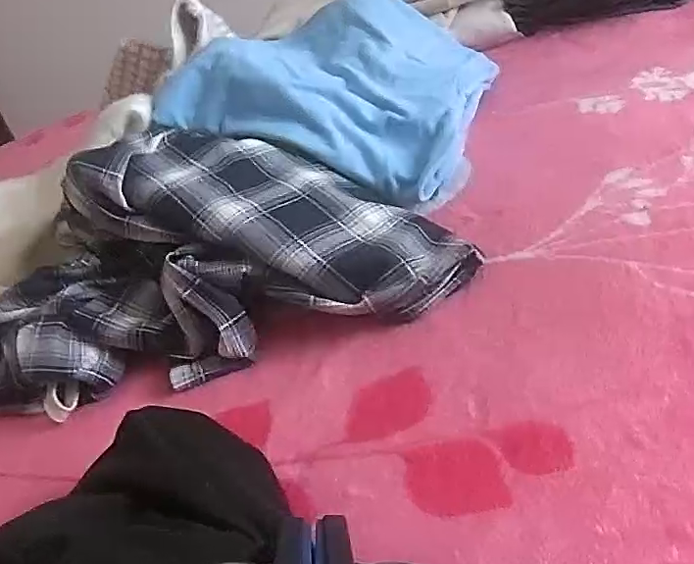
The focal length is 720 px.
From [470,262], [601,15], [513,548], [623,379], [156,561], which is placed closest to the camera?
[156,561]

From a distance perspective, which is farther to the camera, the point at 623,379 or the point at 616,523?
the point at 623,379

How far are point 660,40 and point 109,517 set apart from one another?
24.19 inches

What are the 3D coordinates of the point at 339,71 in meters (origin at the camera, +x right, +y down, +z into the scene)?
(-0.005, -0.167, 0.566)

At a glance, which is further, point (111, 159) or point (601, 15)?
point (601, 15)

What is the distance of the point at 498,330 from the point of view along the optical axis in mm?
368

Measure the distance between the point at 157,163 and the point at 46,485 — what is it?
211 mm

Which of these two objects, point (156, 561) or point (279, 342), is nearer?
point (156, 561)

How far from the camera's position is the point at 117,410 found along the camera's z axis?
415mm

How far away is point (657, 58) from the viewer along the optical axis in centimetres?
58.4

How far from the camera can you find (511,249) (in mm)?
422

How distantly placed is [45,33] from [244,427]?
1815mm

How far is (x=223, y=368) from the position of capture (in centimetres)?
41.2

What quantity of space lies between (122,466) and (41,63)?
1.896 metres

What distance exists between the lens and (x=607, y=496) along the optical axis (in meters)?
0.264

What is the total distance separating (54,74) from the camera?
74.48 inches

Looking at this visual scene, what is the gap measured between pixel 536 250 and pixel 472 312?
6.0 cm

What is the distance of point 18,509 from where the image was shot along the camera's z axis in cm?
36.8

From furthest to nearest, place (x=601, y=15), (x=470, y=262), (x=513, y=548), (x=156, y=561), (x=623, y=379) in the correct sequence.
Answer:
(x=601, y=15), (x=470, y=262), (x=623, y=379), (x=513, y=548), (x=156, y=561)

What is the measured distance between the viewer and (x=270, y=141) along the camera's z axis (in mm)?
497

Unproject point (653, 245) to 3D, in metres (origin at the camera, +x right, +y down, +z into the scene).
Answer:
(0.167, -0.023, 0.379)

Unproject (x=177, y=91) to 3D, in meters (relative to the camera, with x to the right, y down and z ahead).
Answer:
(-0.125, -0.145, 0.530)

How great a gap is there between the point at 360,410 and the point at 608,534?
0.143 m
